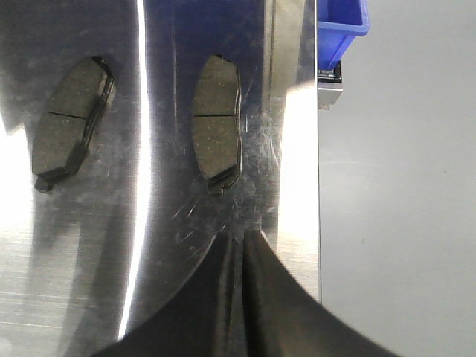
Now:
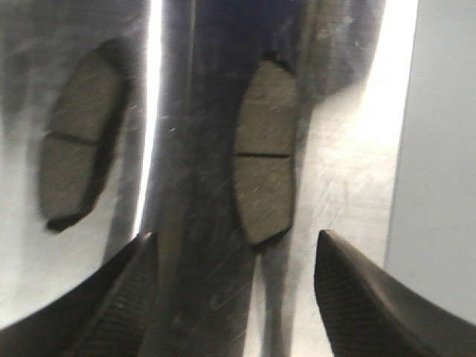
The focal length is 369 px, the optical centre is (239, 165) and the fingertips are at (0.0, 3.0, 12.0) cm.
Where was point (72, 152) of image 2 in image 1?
[64, 123]
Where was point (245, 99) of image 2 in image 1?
[199, 79]
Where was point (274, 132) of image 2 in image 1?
[221, 99]
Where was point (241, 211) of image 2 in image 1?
[198, 155]
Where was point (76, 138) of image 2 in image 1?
[68, 113]
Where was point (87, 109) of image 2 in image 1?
[78, 94]
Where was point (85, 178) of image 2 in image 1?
[73, 140]
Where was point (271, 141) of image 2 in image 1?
[219, 105]
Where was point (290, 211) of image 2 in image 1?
[235, 153]
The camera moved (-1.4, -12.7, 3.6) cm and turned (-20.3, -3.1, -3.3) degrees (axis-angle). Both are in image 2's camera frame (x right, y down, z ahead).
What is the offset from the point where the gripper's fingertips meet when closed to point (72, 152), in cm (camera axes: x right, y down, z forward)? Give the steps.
In image 1: (64, 123)
Lens distortion: small
Corrected for the turn = (64, 123) rotated by (20.3, 3.1, 3.3) degrees = (76, -29)
Disparity in y = -29 - 152 = -181 px
Pixels from centre = -29 - 165 = -194 px
Depth = (focal length * move down - pixels from centre * move ahead) / disparity = (369 * (-12.7) - (-194) * 3.6) / (-181) = (-4686.3 - (-698.4)) / (-181) = -3987.9 / (-181) = 22.0 cm
Right of the camera = (x - centre x) * depth / focal length = (72 - 239) * 22.0 / 369 = -10.0 cm
Down from the camera = (y - centre y) * depth / focal length = (152 - 165) * 22.0 / 369 = -0.8 cm
Offset = (right, down, depth) - fingertips = (-10.0, -0.8, 22.0) - (0.0, 3.0, 12.0) = (-10.0, -3.8, 10.0) cm
Between the fingers? no
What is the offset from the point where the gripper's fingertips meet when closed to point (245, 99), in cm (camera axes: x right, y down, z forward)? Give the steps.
In image 1: (199, 79)
Lens distortion: small
Corrected for the turn = (199, 79) rotated by (20.3, 3.1, 3.3) degrees = (224, -80)
Disparity in y = -80 - 99 = -179 px
Pixels from centre = -80 - 165 = -245 px
Depth = (focal length * move down - pixels from centre * move ahead) / disparity = (369 * (-12.7) - (-245) * 3.6) / (-179) = (-4686.3 - (-882)) / (-179) = -3804.3 / (-179) = 21.3 cm
Right of the camera = (x - centre x) * depth / focal length = (245 - 239) * 21.3 / 369 = 0.3 cm
Down from the camera = (y - centre y) * depth / focal length = (99 - 165) * 21.3 / 369 = -3.8 cm
Offset = (right, down, depth) - fingertips = (0.3, -3.8, 21.3) - (0.0, 3.0, 12.0) = (0.3, -6.8, 9.3) cm
Between the fingers? no
